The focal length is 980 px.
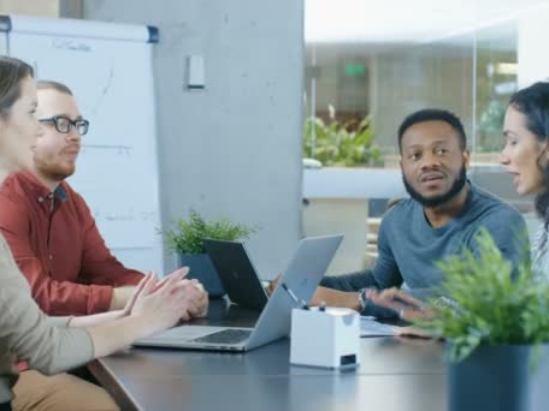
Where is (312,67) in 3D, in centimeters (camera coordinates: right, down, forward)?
(25, -90, 639)

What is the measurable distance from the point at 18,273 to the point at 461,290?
100 cm

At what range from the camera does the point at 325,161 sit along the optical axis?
600cm

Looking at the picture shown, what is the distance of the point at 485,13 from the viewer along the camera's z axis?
622 centimetres

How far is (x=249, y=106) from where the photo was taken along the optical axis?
4819 millimetres

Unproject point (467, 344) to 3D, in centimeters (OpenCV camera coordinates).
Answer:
(22, 16, 114)

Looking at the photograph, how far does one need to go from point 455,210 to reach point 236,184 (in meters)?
1.98

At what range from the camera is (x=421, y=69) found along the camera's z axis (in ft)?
21.8

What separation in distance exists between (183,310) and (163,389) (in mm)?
593

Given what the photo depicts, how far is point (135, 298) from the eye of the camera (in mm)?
2252

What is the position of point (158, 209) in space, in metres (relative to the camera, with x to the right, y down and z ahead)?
(-0.52, 0.02, 4.41)

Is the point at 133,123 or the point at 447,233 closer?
the point at 447,233

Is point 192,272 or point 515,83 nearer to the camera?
point 192,272

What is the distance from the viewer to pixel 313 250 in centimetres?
214

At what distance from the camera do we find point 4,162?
6.66 ft

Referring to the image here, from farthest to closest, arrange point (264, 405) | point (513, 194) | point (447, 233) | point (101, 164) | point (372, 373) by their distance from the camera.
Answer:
point (513, 194), point (101, 164), point (447, 233), point (372, 373), point (264, 405)

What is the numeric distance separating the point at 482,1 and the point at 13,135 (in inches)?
187

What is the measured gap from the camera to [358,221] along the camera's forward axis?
6.18m

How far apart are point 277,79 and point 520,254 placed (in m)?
3.74

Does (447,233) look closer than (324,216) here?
Yes

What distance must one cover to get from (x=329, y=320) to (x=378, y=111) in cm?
494

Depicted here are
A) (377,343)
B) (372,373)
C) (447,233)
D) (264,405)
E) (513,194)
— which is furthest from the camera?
(513,194)

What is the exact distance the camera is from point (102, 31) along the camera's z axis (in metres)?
4.32
